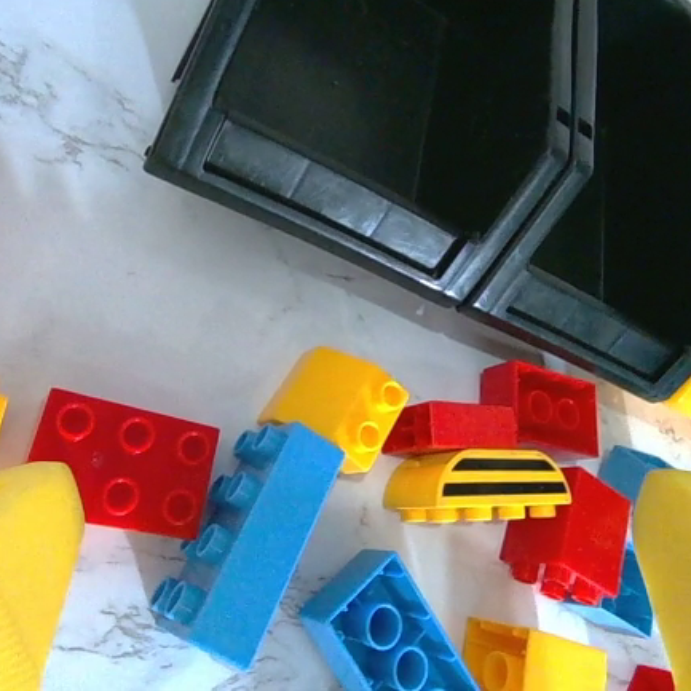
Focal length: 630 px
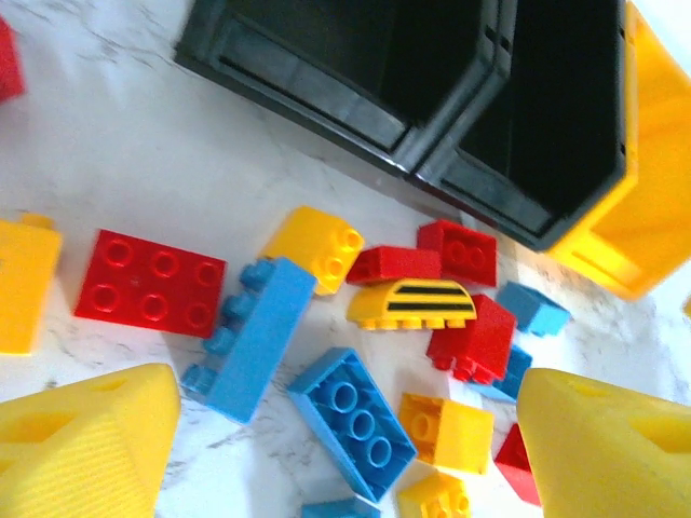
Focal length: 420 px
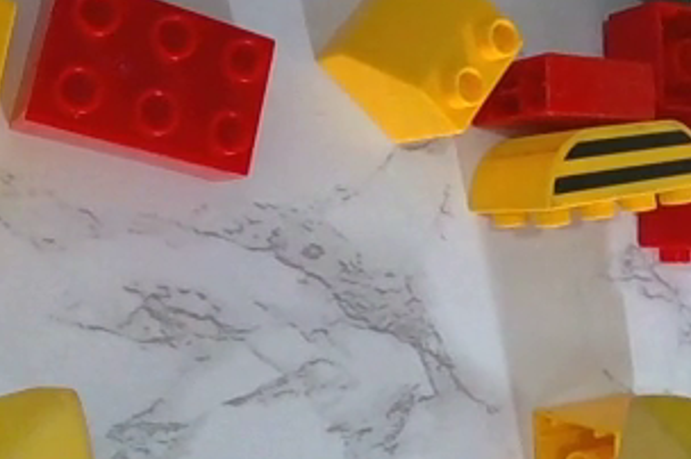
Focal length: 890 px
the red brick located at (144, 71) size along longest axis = 49 millimeters
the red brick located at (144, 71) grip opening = 32 millimeters
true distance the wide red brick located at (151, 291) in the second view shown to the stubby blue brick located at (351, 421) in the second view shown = 101 millimeters
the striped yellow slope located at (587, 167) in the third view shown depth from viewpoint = 225 millimeters
